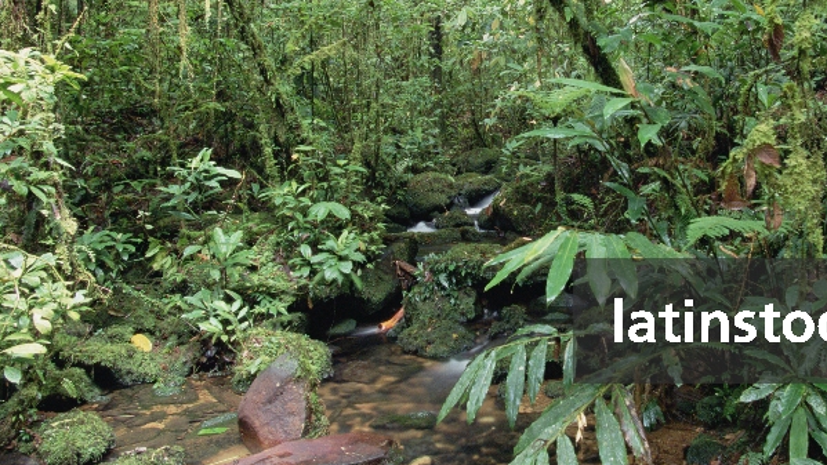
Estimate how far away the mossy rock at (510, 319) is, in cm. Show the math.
Endpoints: (517, 304), (494, 338)
Actual span ≈ 32.3 cm
Span in the image = √((517 − 494)² + (338 − 304)²) = 41 px
Focal length ≈ 680 px
Depth = focal length × actual span / span in the image = 680 × 32.3 / 41 = 535.7 cm
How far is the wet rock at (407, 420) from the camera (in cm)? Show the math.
Endpoints: (373, 421), (436, 421)
Actual span ≈ 36.4 cm
Span in the image = 436 − 373 = 63 px
Depth = focal length × actual span / span in the image = 680 × 36.4 / 63 = 392.9 cm
